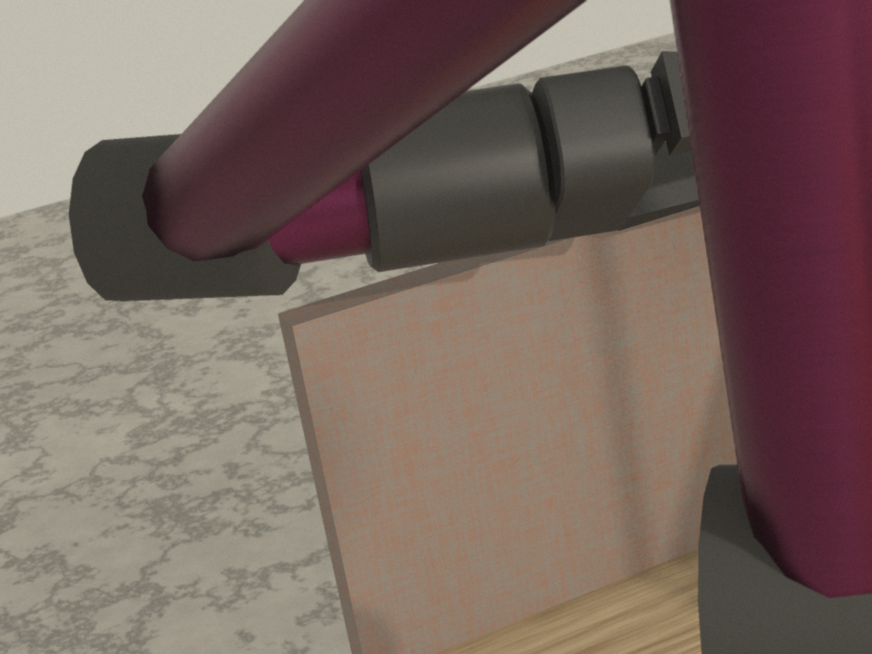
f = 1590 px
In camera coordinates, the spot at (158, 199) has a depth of 610 mm.
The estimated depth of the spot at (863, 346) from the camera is 365 mm.
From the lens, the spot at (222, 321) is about 3565 mm away.
